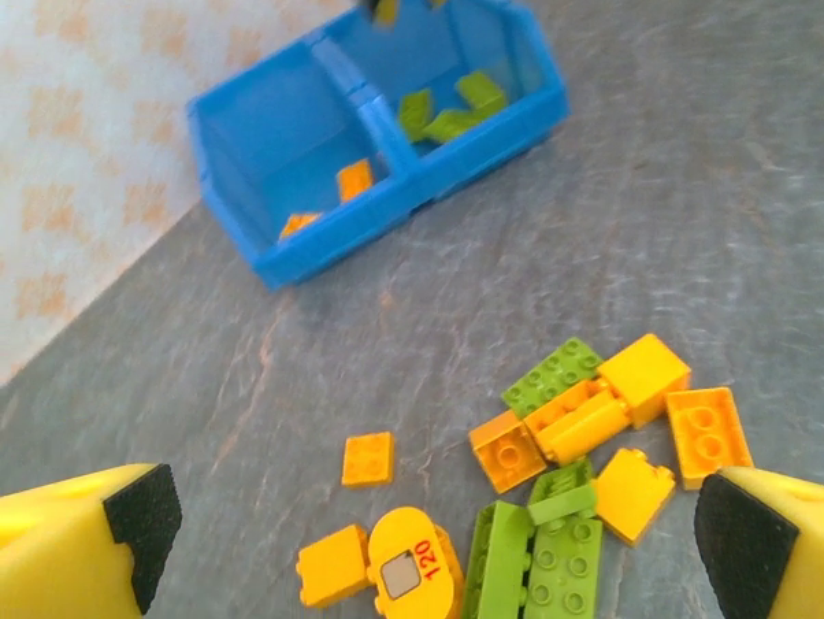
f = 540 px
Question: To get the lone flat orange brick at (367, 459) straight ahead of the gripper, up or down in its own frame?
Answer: down

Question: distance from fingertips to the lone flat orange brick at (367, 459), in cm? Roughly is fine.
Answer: 27cm

